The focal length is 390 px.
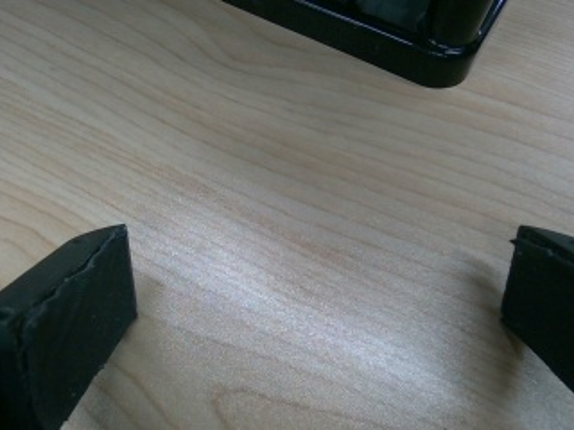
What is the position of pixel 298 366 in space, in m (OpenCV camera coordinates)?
(0.003, 0.037, 0.094)

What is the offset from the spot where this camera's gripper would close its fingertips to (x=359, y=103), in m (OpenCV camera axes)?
(0.016, -0.043, 0.016)

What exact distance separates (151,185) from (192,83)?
0.136 feet

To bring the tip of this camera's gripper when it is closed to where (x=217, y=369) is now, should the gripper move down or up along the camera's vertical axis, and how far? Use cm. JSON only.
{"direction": "down", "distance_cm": 3.1}

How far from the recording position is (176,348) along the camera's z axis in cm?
9.6

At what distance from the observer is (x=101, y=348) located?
0.07 m

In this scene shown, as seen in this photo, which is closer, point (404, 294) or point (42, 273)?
point (42, 273)

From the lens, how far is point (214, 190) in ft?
0.38

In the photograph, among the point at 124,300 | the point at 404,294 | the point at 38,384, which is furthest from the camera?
the point at 404,294

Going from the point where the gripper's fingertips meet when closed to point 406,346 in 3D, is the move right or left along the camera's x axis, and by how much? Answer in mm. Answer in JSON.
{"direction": "right", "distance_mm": 21}

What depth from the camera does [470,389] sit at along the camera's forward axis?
0.300 feet

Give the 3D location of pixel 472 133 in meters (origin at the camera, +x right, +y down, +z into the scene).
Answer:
(0.059, -0.026, 0.123)

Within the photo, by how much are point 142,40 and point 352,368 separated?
0.436ft

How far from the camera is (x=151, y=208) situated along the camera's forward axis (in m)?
0.11

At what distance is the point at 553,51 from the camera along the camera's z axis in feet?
0.46

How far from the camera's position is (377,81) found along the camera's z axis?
13.3cm

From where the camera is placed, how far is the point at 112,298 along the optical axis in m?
0.07

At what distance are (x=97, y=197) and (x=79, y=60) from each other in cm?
6.0

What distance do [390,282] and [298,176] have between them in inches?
1.58

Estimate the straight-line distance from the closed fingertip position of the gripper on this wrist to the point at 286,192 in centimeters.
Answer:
1.6

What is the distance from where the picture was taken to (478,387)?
0.09 m

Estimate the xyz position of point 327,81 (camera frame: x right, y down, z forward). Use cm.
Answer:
(1.4, -4.6, 13.3)

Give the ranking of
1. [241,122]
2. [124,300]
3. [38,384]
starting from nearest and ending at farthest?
[38,384] → [124,300] → [241,122]

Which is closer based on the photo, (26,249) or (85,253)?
(85,253)

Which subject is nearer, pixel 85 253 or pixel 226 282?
pixel 85 253

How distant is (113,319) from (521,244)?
3.29 inches

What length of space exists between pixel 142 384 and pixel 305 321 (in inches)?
1.64
